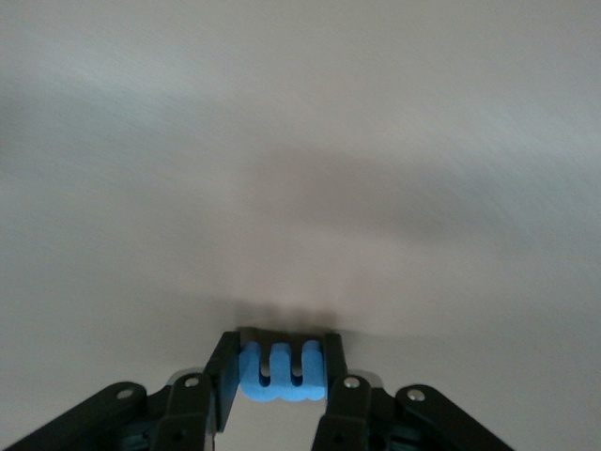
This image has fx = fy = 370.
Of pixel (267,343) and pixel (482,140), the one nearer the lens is pixel (482,140).
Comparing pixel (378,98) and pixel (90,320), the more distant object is pixel (90,320).
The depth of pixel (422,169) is 5.6 inches.
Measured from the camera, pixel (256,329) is 6.4 inches away.
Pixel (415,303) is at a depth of 6.1 inches.
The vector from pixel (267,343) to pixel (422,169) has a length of 3.9 inches.
